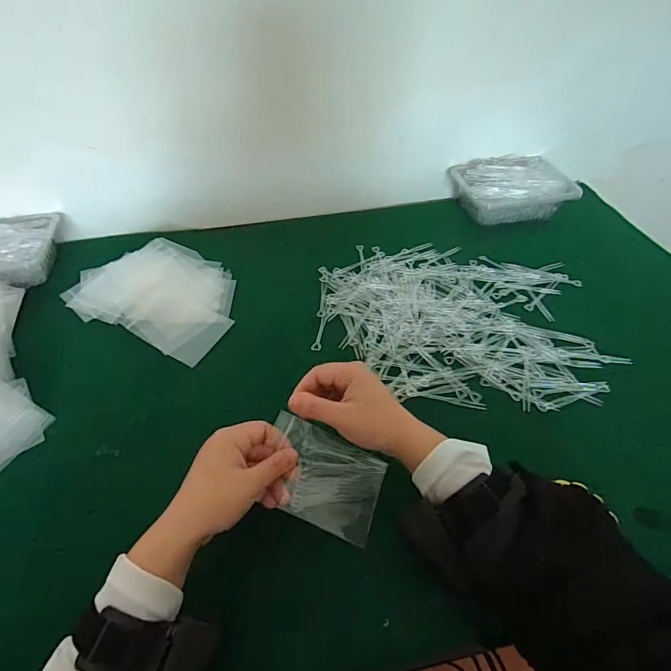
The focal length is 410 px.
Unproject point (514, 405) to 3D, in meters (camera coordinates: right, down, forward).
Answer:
(0.199, 0.078, 0.454)

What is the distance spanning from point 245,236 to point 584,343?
0.51 meters

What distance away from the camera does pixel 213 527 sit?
321 mm

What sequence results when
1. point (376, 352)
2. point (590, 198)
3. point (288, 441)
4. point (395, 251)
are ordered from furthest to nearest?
point (590, 198)
point (395, 251)
point (376, 352)
point (288, 441)

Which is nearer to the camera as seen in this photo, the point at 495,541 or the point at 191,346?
the point at 495,541

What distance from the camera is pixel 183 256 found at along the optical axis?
605mm

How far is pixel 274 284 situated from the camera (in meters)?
0.59

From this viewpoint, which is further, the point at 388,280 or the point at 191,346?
the point at 388,280

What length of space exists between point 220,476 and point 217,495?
0.049 feet

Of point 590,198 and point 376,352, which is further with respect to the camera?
point 590,198

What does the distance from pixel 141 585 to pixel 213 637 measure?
0.06m

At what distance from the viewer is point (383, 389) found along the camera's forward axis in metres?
0.37

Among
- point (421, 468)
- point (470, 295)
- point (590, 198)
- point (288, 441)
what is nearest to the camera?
point (421, 468)

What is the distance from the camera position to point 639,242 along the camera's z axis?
0.66 m

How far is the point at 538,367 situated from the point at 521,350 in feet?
0.09

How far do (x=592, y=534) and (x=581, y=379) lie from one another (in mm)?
192

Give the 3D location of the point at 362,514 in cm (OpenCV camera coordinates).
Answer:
(2.5, 16.6, 37.9)

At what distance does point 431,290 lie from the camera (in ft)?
1.86

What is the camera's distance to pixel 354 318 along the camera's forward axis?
0.54 meters

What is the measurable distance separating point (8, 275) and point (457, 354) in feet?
1.94

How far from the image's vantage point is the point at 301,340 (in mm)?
519

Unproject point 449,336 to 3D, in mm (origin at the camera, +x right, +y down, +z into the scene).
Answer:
(142, 1, 510)

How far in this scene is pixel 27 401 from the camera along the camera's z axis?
0.44 metres
